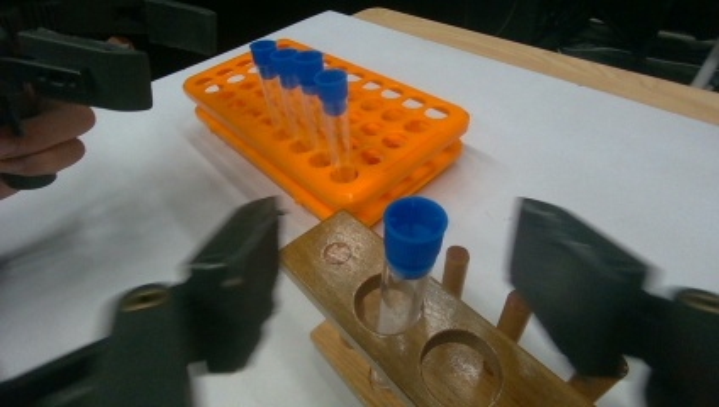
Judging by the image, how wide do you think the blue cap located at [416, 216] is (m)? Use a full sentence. The width across the blue cap located at [416, 216] works out to 0.014 m.
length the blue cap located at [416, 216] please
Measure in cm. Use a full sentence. The estimate for the length of the blue cap located at [416, 216] is 2.2 cm.
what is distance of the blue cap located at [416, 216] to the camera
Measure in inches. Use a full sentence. Relative to the camera, the blue cap located at [416, 216] sits at a depth of 3.8 in.
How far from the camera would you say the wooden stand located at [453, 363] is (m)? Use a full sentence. The wooden stand located at [453, 363] lies at roughly 0.112 m from the camera.
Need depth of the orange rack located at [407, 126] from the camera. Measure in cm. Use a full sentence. The orange rack located at [407, 126] appears at a camera distance of 26.2 cm.
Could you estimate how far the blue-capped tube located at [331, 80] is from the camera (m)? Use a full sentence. The camera is separated from the blue-capped tube located at [331, 80] by 0.178 m.
